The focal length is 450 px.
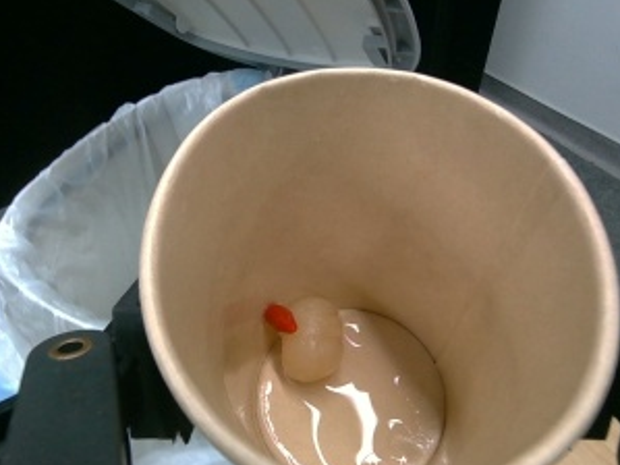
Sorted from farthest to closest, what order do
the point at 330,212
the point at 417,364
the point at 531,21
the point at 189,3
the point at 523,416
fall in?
the point at 531,21, the point at 189,3, the point at 417,364, the point at 330,212, the point at 523,416

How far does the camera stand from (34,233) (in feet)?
0.817

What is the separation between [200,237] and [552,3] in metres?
1.712

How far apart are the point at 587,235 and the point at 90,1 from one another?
1.356 metres

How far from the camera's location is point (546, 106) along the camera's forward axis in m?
1.598

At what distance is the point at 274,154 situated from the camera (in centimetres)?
10.2

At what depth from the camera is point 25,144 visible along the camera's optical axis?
51.28 inches

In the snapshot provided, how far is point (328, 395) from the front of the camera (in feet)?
0.455

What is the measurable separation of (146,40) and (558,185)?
54.25 inches

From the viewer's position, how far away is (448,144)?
3.84 inches

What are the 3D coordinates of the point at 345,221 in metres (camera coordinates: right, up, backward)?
(0.011, 0.003, -0.136)

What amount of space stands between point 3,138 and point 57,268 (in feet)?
4.121

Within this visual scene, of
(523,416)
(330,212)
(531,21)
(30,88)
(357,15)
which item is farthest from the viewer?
(531,21)

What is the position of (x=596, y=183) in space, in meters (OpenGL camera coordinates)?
(0.912, 0.155, -1.417)

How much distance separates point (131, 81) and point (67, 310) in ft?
4.197

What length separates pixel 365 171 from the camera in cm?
11.8

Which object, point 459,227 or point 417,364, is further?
point 417,364

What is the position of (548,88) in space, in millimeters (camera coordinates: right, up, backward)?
(841, 508, -1568)

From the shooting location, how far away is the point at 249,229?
112 millimetres

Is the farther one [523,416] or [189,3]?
[189,3]

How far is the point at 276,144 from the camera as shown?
10.0 cm

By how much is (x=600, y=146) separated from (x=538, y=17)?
0.477 metres
